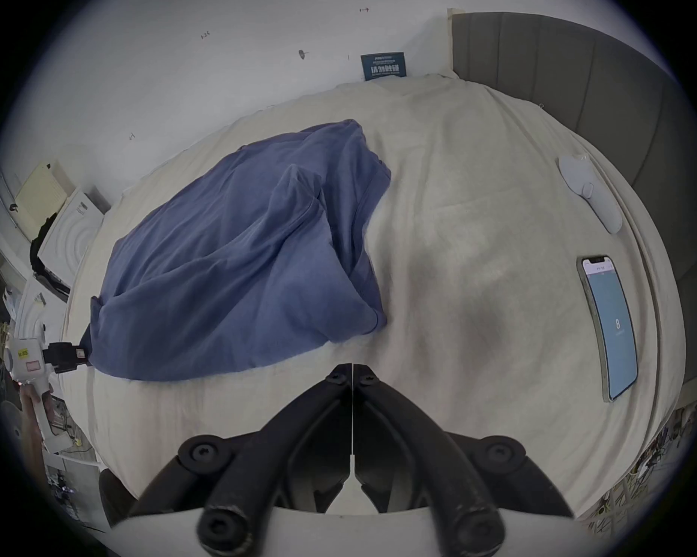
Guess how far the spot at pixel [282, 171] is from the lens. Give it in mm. 232
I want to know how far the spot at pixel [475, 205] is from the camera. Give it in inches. 6.9
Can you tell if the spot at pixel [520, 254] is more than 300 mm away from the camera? nope
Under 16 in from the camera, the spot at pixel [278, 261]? yep
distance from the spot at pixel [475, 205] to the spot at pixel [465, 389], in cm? 16.3
